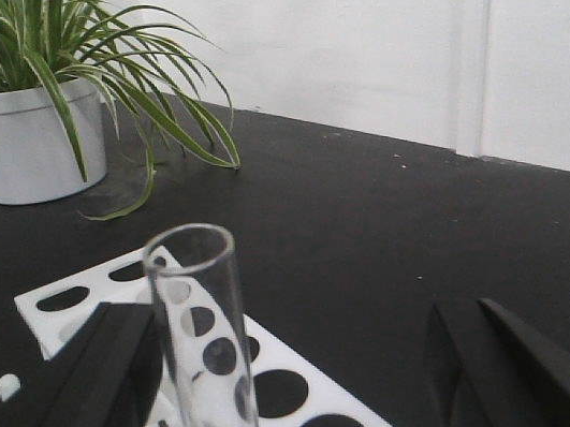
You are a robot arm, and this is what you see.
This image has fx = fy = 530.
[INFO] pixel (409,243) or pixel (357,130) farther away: pixel (357,130)
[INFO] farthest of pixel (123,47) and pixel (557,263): pixel (123,47)
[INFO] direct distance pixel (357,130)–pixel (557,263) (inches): 16.0
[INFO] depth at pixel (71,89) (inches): 22.8
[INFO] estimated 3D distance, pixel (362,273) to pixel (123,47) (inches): 17.0
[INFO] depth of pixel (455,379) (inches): 3.8
